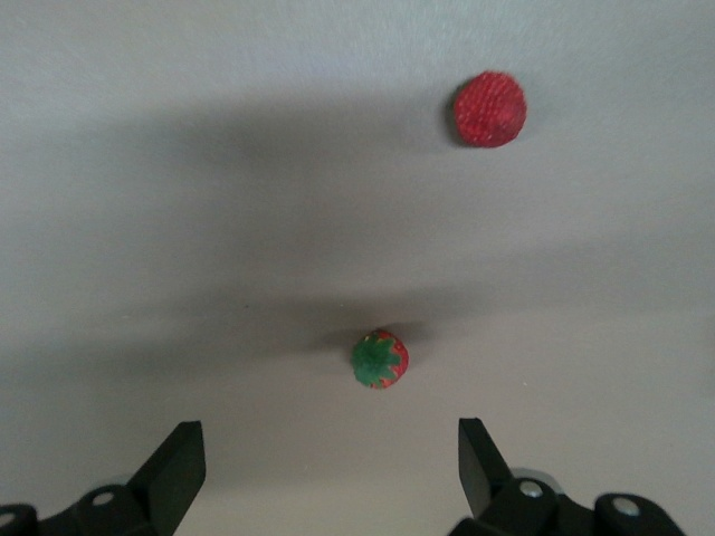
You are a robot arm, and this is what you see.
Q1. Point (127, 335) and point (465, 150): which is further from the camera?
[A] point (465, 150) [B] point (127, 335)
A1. [B]

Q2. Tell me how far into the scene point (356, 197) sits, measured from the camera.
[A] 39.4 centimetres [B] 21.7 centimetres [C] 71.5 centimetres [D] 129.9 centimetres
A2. [B]

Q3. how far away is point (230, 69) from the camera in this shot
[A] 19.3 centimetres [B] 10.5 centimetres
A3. [A]

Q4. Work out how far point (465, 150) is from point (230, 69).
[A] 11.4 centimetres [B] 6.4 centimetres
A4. [A]

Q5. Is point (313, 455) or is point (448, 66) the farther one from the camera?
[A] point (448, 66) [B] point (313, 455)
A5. [B]

